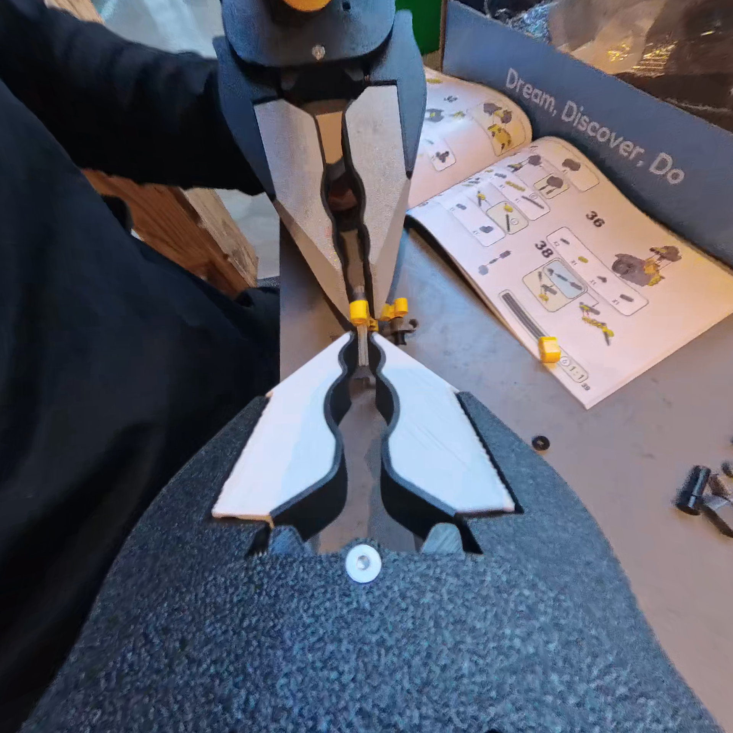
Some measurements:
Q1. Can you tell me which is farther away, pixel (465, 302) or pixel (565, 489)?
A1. In terms of distance to the camera, between pixel (465, 302) and pixel (565, 489) the larger belongs to pixel (465, 302).

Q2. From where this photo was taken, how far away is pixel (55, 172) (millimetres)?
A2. Pixel (55, 172) sits 164 mm from the camera.

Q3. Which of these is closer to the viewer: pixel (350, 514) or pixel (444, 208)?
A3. Between pixel (350, 514) and pixel (444, 208), the lens is nearest to pixel (350, 514).

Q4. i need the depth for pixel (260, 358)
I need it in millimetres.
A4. The estimated depth of pixel (260, 358) from the camera is 246 mm.

